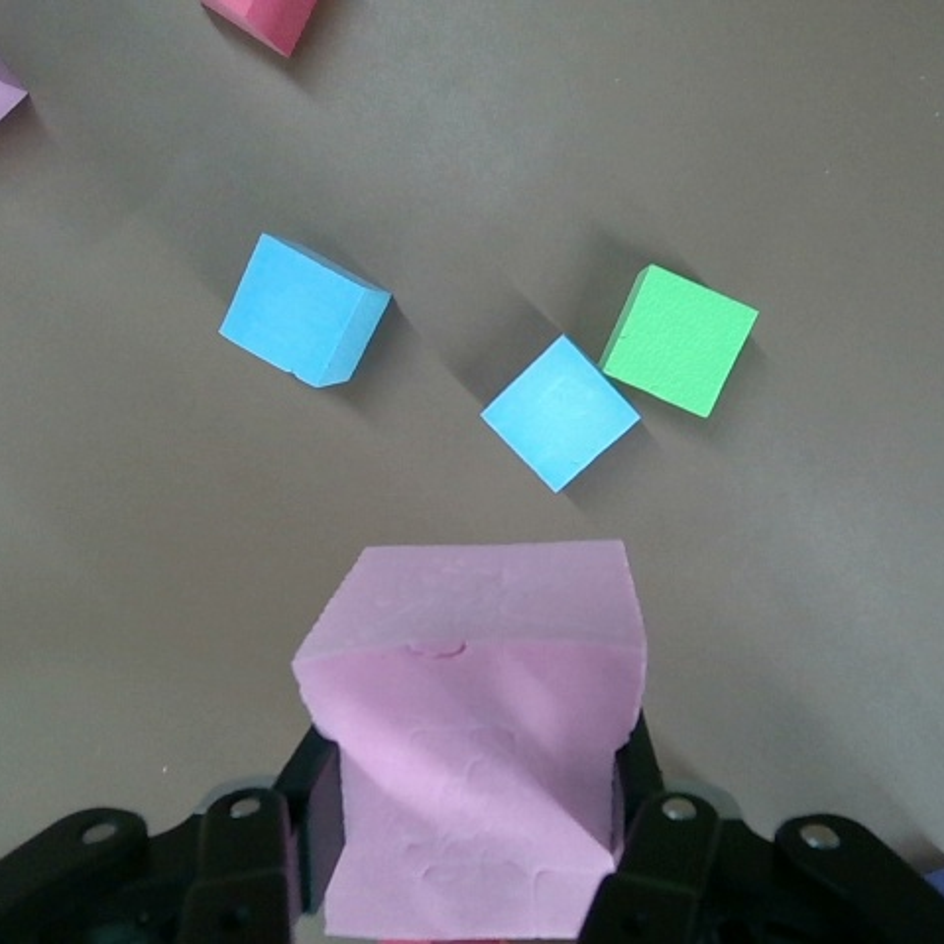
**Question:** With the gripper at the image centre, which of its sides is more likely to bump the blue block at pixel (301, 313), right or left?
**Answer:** left

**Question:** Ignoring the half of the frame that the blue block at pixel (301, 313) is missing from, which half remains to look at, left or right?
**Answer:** left

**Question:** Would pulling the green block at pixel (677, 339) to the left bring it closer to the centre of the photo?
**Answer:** yes

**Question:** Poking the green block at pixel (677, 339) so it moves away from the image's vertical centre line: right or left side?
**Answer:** left

